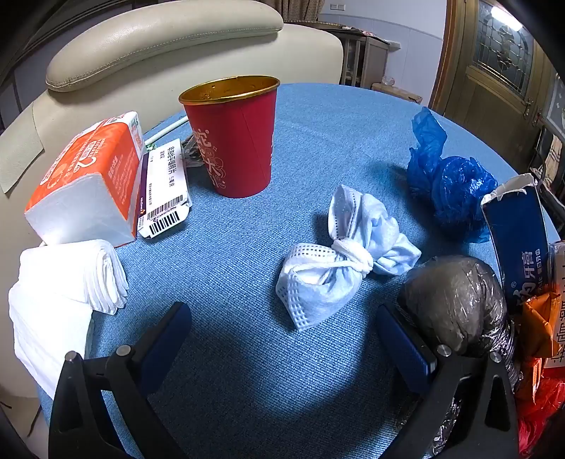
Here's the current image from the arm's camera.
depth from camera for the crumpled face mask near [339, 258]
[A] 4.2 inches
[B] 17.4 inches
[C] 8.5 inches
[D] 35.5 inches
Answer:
A
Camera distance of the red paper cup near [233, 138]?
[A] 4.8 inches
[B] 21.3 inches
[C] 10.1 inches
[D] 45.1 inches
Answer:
A
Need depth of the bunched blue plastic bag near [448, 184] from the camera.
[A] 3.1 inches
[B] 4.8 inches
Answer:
B
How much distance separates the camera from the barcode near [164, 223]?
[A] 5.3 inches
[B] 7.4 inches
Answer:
A
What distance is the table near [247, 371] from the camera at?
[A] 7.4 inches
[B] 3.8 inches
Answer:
B
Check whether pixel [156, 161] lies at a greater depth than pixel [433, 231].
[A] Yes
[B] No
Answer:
A
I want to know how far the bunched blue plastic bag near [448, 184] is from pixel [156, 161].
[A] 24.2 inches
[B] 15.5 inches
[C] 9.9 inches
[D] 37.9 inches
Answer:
C
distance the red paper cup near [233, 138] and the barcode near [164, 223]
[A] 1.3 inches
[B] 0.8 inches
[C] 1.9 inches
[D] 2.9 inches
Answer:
D
